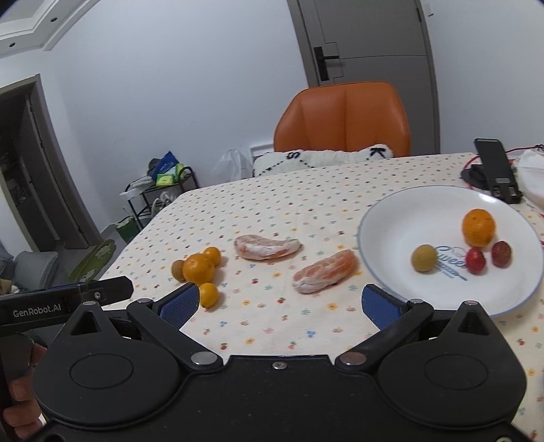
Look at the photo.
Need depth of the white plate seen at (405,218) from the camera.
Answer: 28.1 centimetres
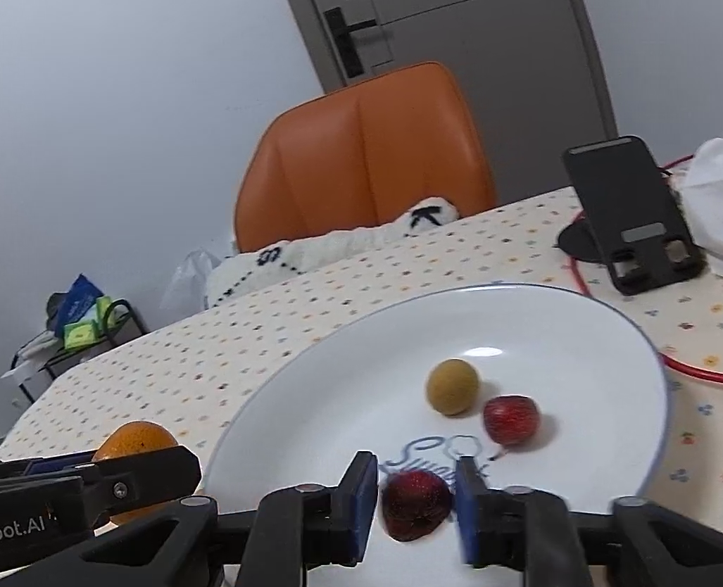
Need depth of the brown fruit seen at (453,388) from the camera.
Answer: 24.8 centimetres
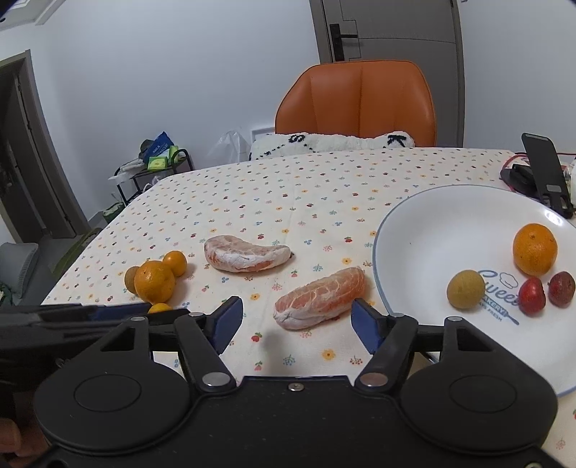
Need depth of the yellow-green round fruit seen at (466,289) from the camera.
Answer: 14.7 centimetres
